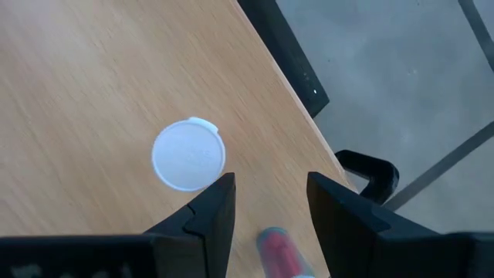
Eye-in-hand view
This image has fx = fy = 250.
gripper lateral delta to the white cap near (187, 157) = Left 3.3 cm
